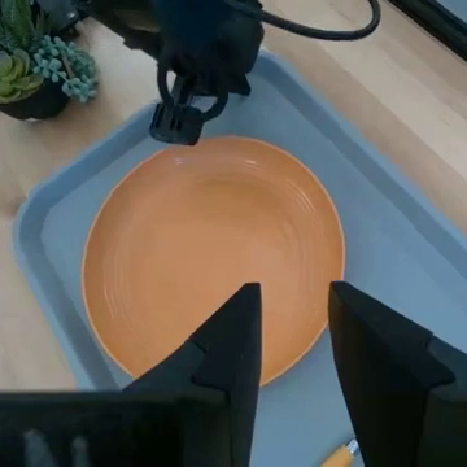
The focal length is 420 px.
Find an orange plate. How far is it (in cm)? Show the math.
Location: (218, 219)
Opposite edges: (85, 250), (343, 266)
Apparent size = √((343 - 85)² + (266 - 250)²) = 258 px
Physical size ≈ 24.7 cm
Distance = focal length · physical size / apparent size = 420 · 24.7 / 258 = 40.2 cm
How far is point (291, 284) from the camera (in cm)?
39.1
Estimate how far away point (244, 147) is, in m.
0.427
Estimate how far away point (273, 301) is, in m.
0.389
